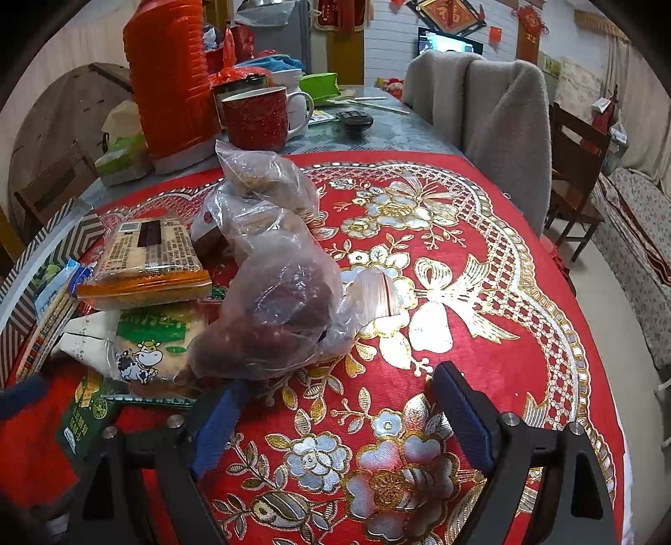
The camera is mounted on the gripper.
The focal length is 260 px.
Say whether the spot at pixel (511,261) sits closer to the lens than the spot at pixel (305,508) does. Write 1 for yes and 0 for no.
0
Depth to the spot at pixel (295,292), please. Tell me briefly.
The spot at pixel (295,292) appears at a camera distance of 9.6cm.
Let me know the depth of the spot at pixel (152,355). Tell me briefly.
From the viewpoint of this photo, the spot at pixel (152,355) is 9.6cm away.
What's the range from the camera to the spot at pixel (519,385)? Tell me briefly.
From the viewpoint of this photo, the spot at pixel (519,385) is 10.8cm away.
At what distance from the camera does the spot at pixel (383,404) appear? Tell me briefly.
The spot at pixel (383,404) is at a depth of 11.0cm.
